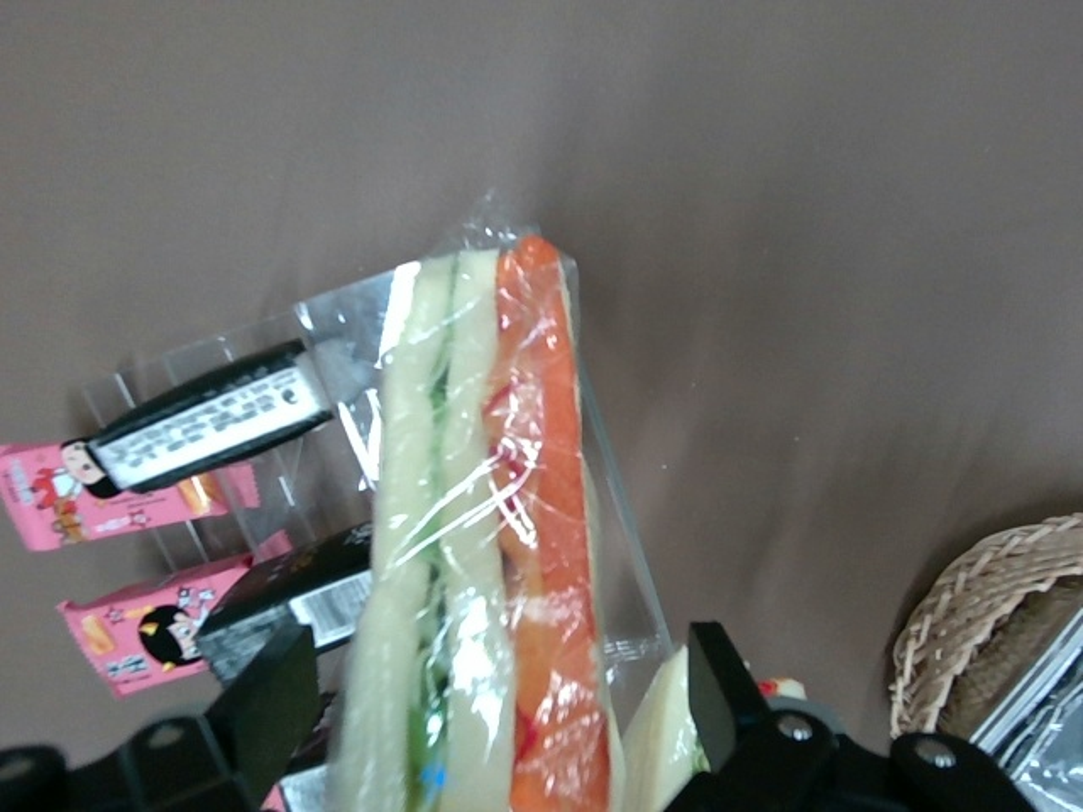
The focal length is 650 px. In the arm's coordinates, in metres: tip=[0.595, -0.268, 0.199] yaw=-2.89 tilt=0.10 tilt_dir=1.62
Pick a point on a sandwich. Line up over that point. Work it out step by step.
Sandwich: at (483, 542)
Where the gripper would land: (507, 630)
Gap right in the picture ~ -0.003 m
Gap up in the picture ~ 0.028 m
Picture right, in the arm's axes = (cos(yaw), sin(yaw)) = (cos(-2.89), sin(-2.89)) = (-0.969, -0.249)
Picture up, in the arm's axes = (-sin(yaw), cos(yaw)) = (0.249, -0.969)
Move = gap right * picture right + gap up * picture up = -0.003 * (-0.969, -0.249) + 0.028 * (0.249, -0.969) = (0.010, -0.026) m
Target = tip + move = (0.595, -0.268) + (0.010, -0.026) = (0.605, -0.294) m
Distance to move = sqrt(0.010**2 + (-0.026)**2) = 0.028 m
Lined up already (within 0.02 m)? 0.028 >= 0.02, so no
